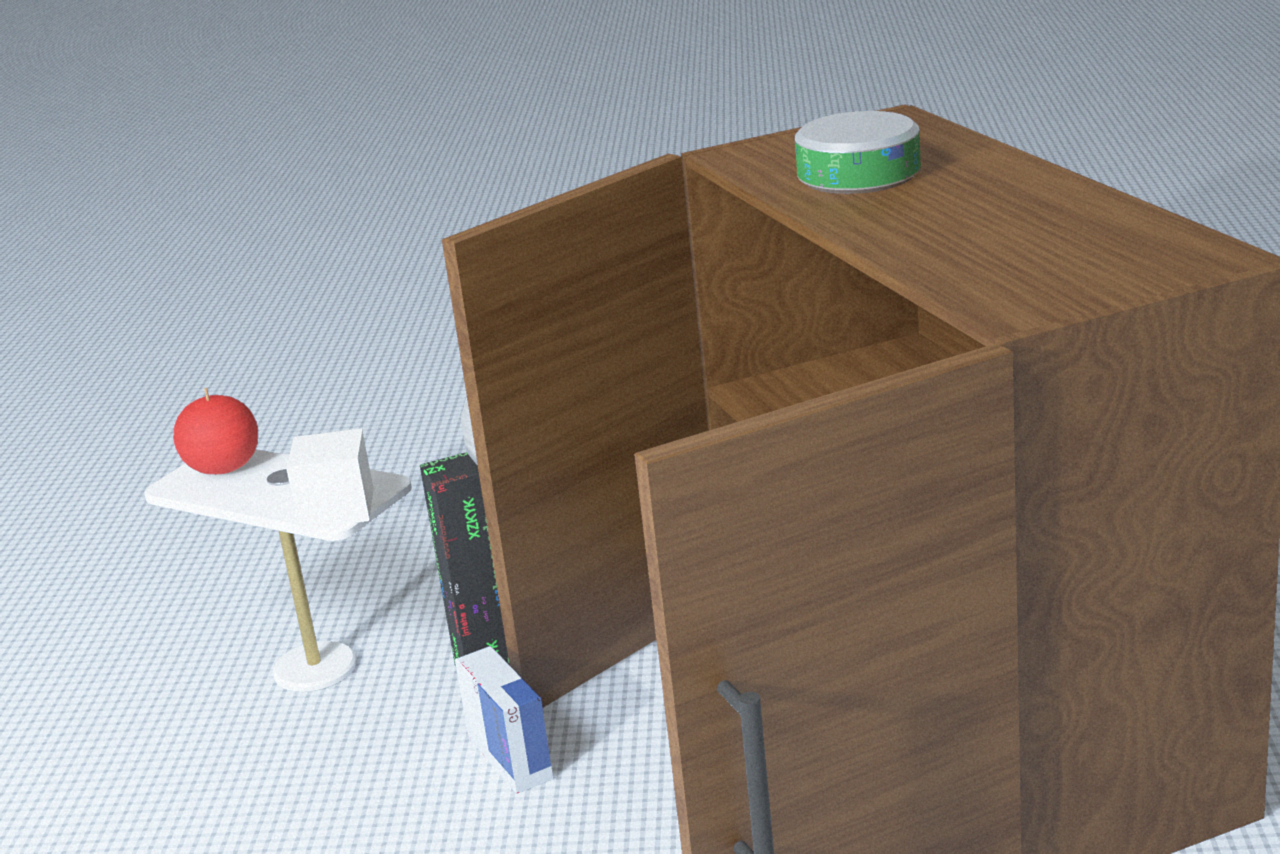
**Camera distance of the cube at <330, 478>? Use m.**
1.30

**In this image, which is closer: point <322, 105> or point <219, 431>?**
point <219, 431>

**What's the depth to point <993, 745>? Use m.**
1.04

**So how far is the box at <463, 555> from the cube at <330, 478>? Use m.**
0.13

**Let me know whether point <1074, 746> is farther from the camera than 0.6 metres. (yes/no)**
yes

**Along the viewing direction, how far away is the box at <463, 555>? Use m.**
1.36

